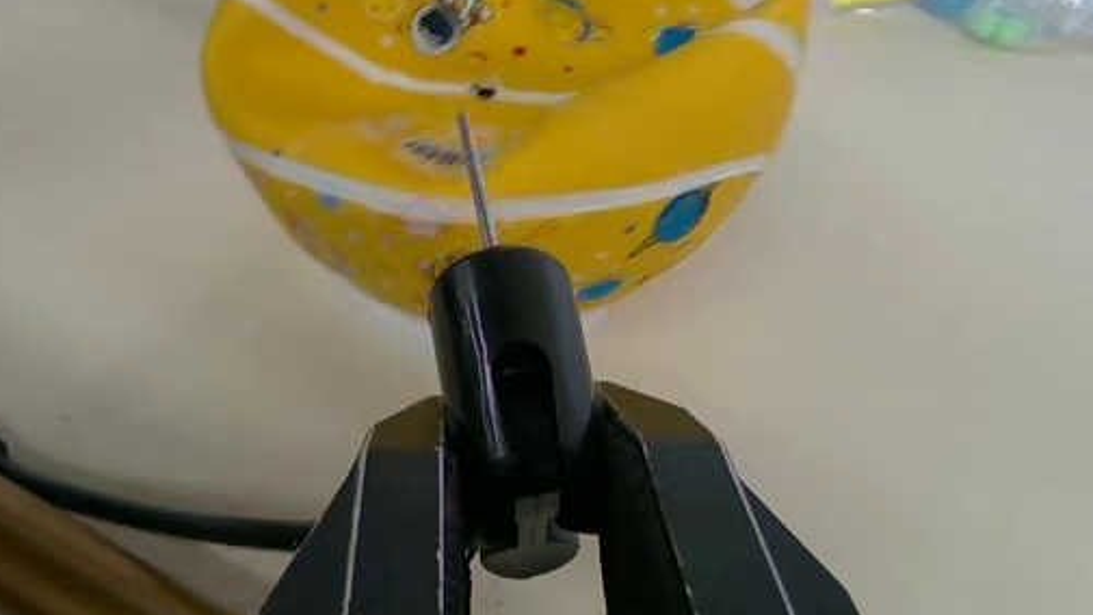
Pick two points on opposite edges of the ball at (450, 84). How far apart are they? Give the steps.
True span: about 15.9 cm
Edges: (204, 84), (795, 84)
Apparent span = 795 - 204 = 591 px
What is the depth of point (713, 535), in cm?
6.8
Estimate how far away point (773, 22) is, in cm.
20.5
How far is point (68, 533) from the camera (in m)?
0.21
